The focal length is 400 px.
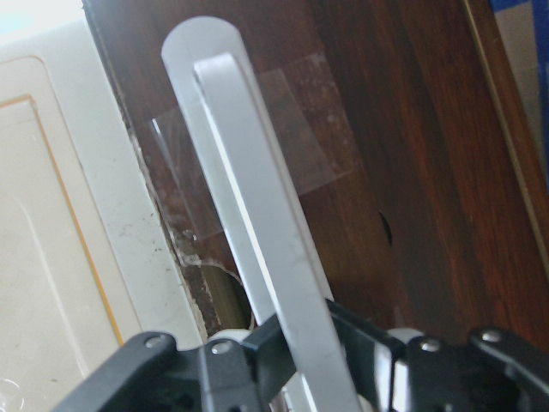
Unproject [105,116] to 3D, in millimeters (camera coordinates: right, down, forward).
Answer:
(-90, -45, 205)

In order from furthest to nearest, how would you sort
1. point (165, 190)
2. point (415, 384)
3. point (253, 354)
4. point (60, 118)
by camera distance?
point (60, 118) → point (165, 190) → point (253, 354) → point (415, 384)

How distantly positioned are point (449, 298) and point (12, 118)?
24.6 cm

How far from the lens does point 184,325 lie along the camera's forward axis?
21.0cm

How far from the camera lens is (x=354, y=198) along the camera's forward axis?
0.17m

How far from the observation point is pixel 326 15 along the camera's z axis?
0.684 feet

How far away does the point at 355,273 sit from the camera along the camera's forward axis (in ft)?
0.57

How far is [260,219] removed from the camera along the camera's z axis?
0.372 ft

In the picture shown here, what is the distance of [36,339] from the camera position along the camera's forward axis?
205mm

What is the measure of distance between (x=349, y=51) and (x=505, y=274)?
149 millimetres

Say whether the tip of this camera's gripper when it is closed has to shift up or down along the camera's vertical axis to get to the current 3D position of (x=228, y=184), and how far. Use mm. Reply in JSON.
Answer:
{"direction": "up", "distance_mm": 46}

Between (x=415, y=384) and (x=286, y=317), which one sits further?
(x=286, y=317)

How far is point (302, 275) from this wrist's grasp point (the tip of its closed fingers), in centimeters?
4.8

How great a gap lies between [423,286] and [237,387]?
15.8cm

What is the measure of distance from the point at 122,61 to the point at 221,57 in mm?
75

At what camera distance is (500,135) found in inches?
8.67

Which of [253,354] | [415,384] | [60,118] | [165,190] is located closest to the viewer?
[415,384]

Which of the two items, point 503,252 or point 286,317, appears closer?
point 286,317

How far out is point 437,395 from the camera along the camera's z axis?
0.283 ft

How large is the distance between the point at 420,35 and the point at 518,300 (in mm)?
156

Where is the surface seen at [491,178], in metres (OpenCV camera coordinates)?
(0.116, -0.015, 0.220)

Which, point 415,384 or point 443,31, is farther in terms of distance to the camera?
point 443,31

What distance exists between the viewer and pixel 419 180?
0.22 m

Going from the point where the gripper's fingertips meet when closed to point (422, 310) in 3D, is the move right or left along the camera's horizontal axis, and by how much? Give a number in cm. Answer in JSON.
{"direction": "right", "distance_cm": 6.5}

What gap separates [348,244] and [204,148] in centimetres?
7.5

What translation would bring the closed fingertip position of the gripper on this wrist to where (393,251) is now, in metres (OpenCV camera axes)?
(0.049, -0.014, 0.056)

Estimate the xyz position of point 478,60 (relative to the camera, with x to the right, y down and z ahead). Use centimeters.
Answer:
(10.7, -7.8, 21.8)
